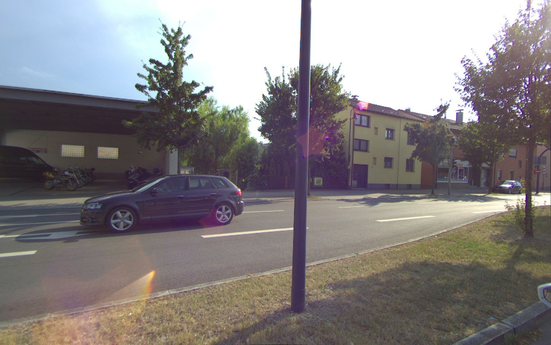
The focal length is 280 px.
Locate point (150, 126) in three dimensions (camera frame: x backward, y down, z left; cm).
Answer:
(-1357, -224, 609)

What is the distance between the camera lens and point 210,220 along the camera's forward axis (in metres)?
8.36

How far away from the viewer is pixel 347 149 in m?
25.2

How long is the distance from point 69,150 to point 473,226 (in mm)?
36479

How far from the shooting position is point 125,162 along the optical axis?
33.0m

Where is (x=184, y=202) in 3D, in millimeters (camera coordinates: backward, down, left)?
(-7548, 723, 2497)

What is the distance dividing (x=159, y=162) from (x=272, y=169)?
1627 centimetres

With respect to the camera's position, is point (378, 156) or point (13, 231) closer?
point (13, 231)

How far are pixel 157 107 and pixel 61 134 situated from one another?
2388 cm

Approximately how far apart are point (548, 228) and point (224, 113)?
27349 millimetres

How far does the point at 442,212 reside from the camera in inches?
453

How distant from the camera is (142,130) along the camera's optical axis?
13.5 meters

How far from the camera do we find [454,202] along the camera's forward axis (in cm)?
1586

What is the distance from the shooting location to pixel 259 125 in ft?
55.3

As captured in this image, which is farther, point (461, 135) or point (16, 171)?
point (461, 135)

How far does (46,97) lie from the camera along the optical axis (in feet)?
46.7

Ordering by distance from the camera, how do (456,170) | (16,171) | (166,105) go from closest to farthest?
1. (166,105)
2. (16,171)
3. (456,170)

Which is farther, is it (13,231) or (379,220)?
(379,220)

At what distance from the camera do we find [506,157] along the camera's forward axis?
135ft

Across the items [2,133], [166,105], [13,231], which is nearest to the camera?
[13,231]

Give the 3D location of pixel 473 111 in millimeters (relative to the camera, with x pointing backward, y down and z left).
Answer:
(-6969, -1505, -4836)

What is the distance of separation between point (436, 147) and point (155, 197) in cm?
2383

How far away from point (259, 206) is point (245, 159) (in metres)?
12.5
